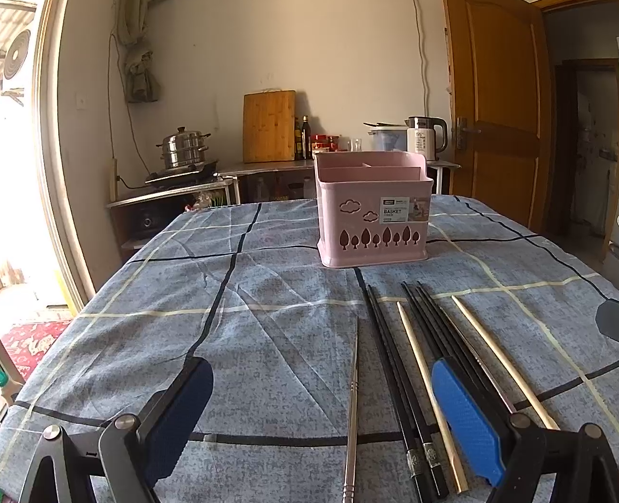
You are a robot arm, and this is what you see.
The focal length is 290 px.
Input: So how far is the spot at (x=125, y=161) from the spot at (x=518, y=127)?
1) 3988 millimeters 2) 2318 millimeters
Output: 2) 2318 millimeters
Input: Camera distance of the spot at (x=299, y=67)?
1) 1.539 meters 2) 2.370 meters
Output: 1) 1.539 meters
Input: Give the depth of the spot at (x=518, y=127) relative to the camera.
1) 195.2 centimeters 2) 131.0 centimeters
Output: 2) 131.0 centimeters
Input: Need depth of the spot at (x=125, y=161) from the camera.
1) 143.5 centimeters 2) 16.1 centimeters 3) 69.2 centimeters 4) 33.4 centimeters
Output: 1) 143.5 centimeters
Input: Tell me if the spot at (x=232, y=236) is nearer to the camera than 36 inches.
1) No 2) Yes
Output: 2) Yes
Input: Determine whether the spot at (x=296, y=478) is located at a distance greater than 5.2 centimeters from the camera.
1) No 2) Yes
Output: 2) Yes
